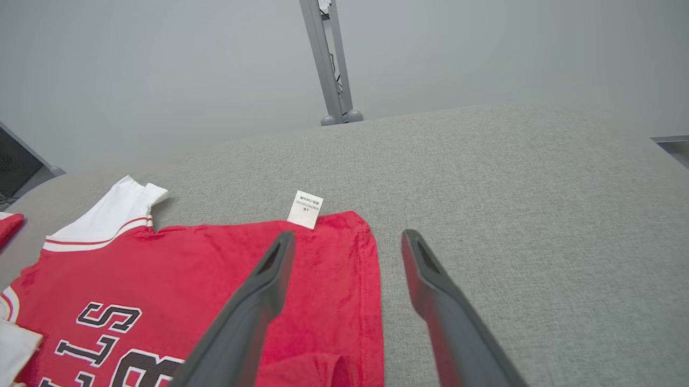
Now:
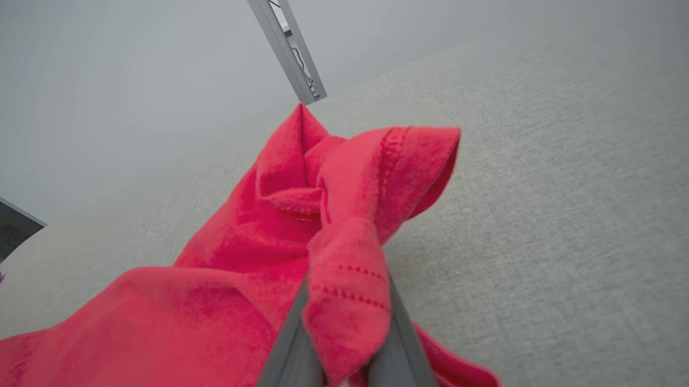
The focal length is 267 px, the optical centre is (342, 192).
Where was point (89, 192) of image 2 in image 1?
[104, 145]
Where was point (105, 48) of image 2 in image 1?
[155, 19]
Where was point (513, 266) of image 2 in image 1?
[485, 317]
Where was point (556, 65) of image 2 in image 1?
[554, 159]
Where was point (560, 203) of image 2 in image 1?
[527, 279]
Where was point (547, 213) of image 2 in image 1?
[516, 284]
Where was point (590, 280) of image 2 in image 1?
[532, 338]
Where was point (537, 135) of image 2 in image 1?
[524, 220]
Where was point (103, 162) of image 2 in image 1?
[125, 120]
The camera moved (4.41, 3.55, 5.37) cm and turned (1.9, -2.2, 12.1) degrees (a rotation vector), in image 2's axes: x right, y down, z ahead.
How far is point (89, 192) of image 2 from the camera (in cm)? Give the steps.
Match in image 1: (104, 145)
Lens distortion: too large to triangulate
Depth by eye: about 77.8 cm
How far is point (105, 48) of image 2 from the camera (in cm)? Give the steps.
Match in image 1: (155, 19)
Lens distortion: too large to triangulate
Depth by eye: about 53.2 cm
